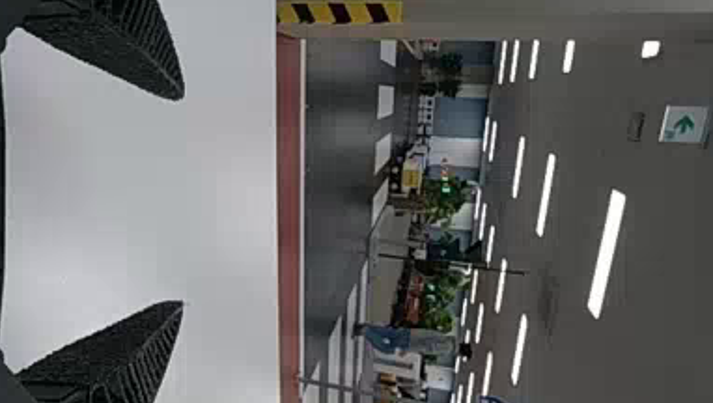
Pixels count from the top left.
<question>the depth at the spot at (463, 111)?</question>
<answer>10.39 m.</answer>
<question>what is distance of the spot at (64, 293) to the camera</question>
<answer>0.26 m.</answer>
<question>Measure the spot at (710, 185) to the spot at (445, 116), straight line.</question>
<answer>8.17 m.</answer>
